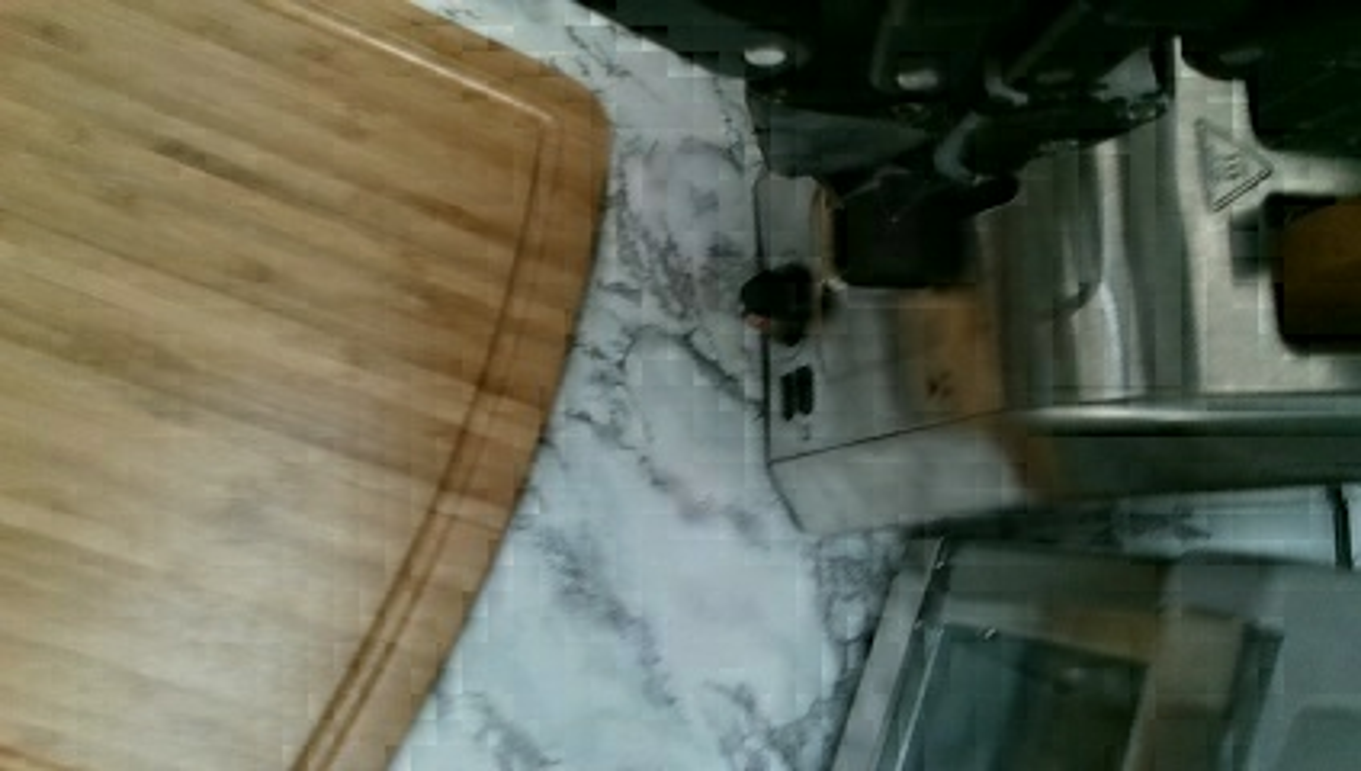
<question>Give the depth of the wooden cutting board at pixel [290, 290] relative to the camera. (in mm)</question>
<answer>336</answer>
